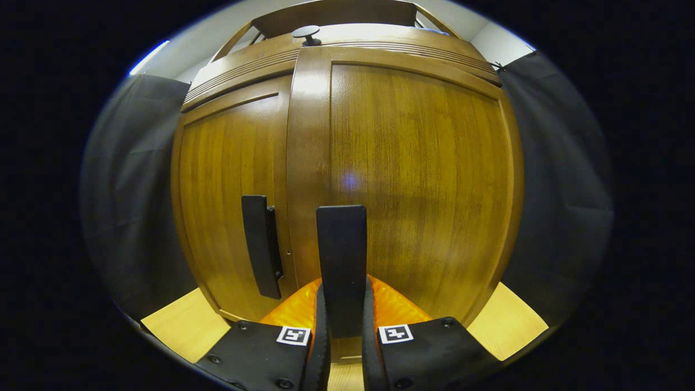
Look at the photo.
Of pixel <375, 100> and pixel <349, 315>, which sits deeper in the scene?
Pixel <375, 100>.
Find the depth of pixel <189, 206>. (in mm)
210 mm.
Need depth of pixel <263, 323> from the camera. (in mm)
57 mm.
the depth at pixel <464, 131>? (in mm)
149 mm.
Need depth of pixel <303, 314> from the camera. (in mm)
76 mm.
